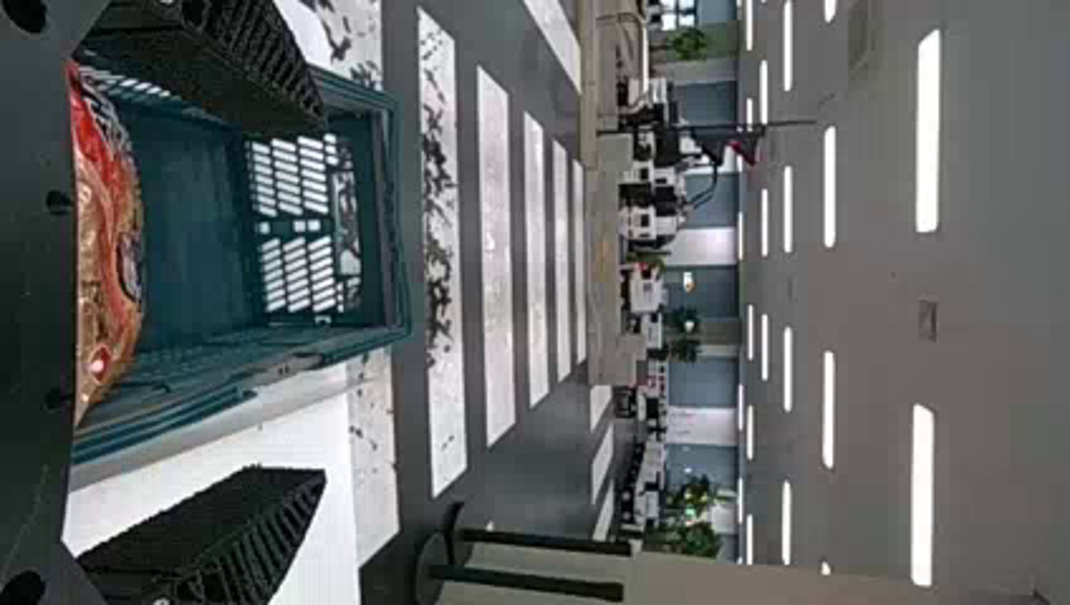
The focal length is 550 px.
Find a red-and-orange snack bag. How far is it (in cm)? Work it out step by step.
Position in the image: (109, 253)
Endpoints: (104, 99), (108, 386)
Span in the image = √((108 − 104)² + (386 − 99)²) = 287 px
Physical span ≈ 13.2 cm
Distance from the camera = focal length × physical span ÷ span in the image = 550 × 13.2 ÷ 287 = 25.3 cm
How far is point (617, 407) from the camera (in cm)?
983.4
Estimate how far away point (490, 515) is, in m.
3.317
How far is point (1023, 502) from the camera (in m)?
2.595
